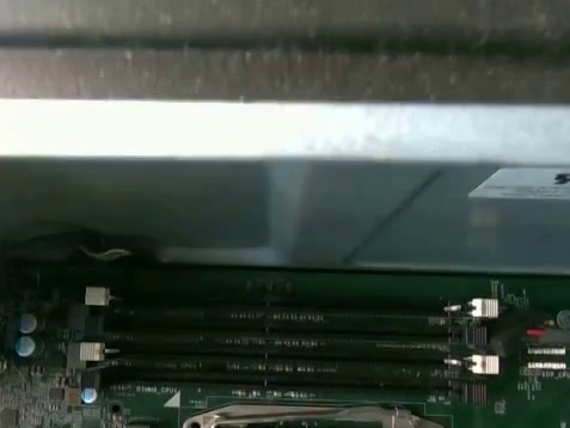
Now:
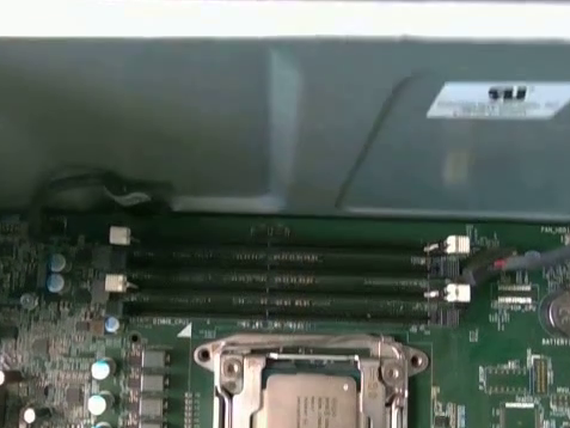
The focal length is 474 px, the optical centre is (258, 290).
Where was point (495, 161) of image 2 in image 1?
[540, 232]
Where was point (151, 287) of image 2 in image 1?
[134, 351]
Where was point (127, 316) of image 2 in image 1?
[106, 383]
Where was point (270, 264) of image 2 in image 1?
[269, 326]
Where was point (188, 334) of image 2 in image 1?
[176, 403]
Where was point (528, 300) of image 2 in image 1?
[562, 366]
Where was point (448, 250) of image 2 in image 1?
[473, 313]
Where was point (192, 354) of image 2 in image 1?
[181, 427]
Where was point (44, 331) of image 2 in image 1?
[14, 400]
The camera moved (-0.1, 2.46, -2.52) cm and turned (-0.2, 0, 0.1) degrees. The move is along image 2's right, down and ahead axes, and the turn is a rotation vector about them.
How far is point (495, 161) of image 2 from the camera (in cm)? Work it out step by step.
Same point in image 1: (540, 232)
Lens distortion: small
Without the rotation = (540, 232) rotated by (0.2, 0, -0.1) degrees = (540, 230)
Disparity in y = 230 − 161 = 69 px
Pixels from centre = 230 − 290 = -60 px
Depth = (focal length × move down − pixels from centre × move ahead) ÷ disparity = (474 × 2.46 − (-60) × (-2.52)) ÷ 69 = (1166.04 − 151.2) ÷ 69 = 1014.84 ÷ 69 = 14.7 cm
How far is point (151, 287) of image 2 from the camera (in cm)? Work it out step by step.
Same point in image 1: (134, 351)
Lens distortion: small
Without the rotation = (134, 351) rotated by (0.2, 0, -0.1) degrees = (134, 350)
Disparity in y = 350 − 287 = 63 px
Pixels from centre = 350 − 290 = 60 px
Depth = (focal length × move down − pixels from centre × move ahead) ÷ disparity = (474 × 2.46 − 60 × (-2.52)) ÷ 63 = (1166.04 − (-151.2)) ÷ 63 = 1317.24 ÷ 63 = 20.9 cm
